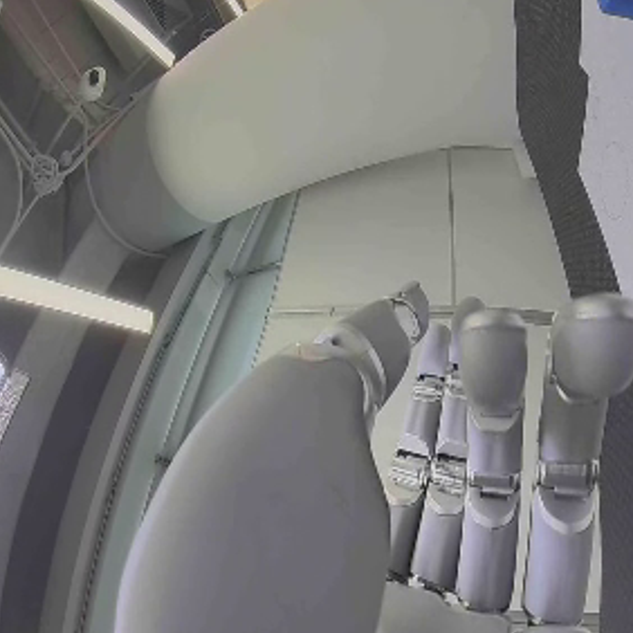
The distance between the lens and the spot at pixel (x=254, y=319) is 183 centimeters.
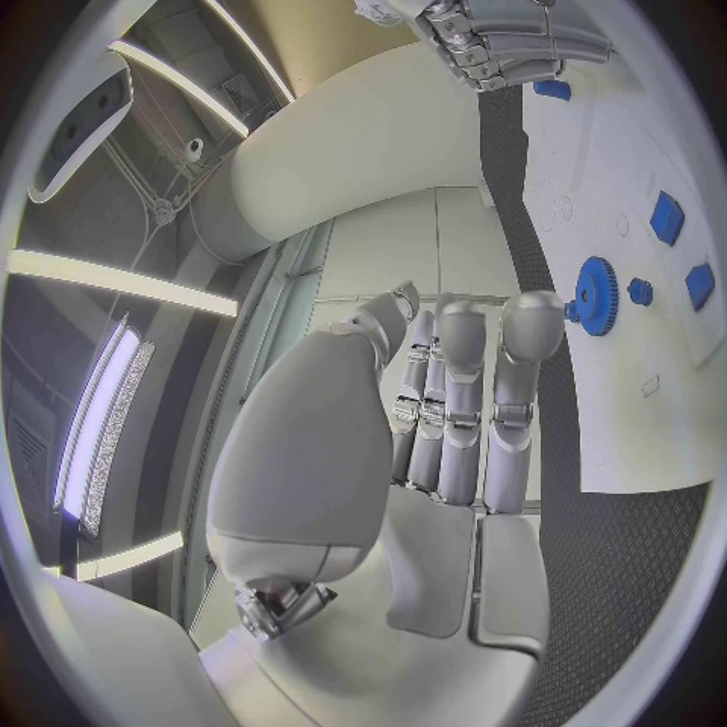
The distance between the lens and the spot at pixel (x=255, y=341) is 162 centimeters.
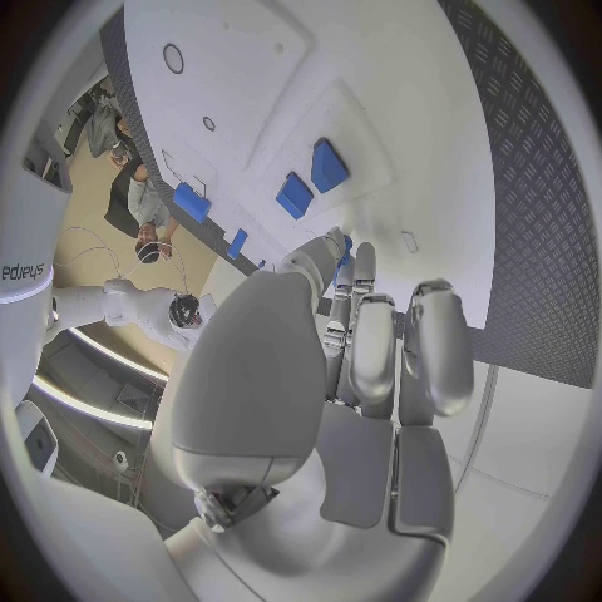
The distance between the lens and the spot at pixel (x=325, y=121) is 7 centimeters.
